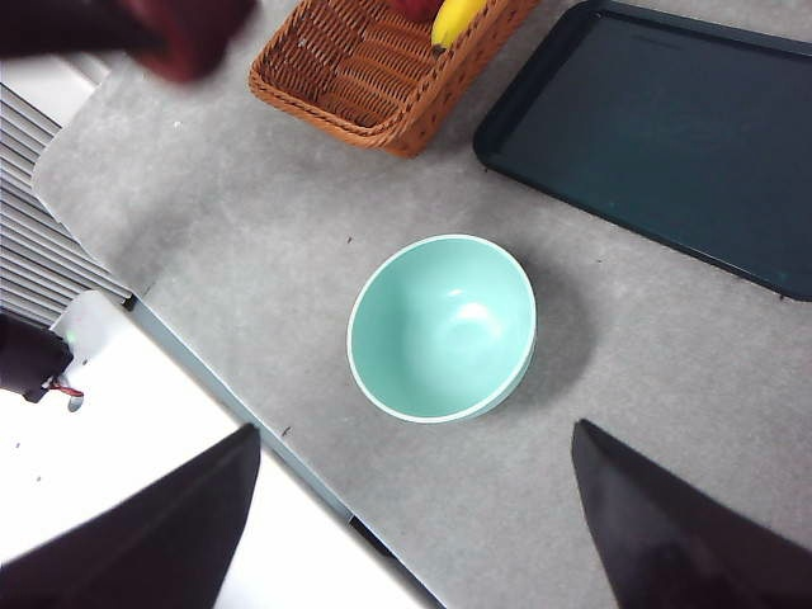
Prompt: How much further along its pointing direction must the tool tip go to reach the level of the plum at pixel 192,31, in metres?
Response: About 0.123 m.

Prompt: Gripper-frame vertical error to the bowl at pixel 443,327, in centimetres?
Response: You'd move 8.8 cm down.

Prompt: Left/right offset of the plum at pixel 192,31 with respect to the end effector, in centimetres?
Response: Should be 8.1 cm left.

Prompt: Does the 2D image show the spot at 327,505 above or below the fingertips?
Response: The spot at 327,505 appears below the fingertips in the 2D image.

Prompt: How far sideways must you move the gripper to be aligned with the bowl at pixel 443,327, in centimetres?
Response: 1.9 cm right, roughly.

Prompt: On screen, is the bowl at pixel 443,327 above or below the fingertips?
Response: In the 2D image, the bowl at pixel 443,327 is above the fingertips.

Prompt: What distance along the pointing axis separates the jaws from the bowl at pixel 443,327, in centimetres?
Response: I'd say 25.9 cm.

